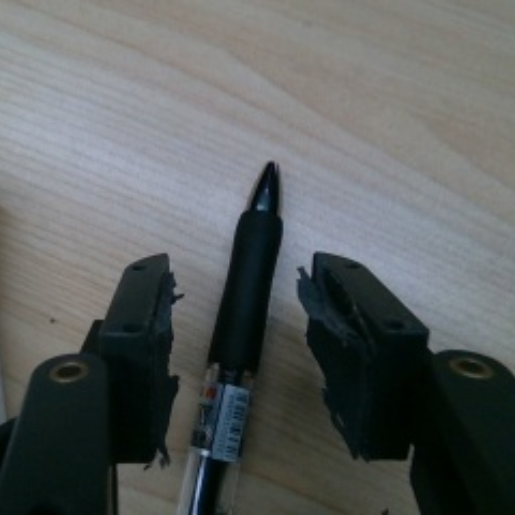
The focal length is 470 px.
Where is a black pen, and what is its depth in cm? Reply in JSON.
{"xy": [234, 352], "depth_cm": 10.8}
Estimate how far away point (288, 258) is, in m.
0.12
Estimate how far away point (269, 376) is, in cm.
11.3
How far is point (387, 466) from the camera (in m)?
0.11
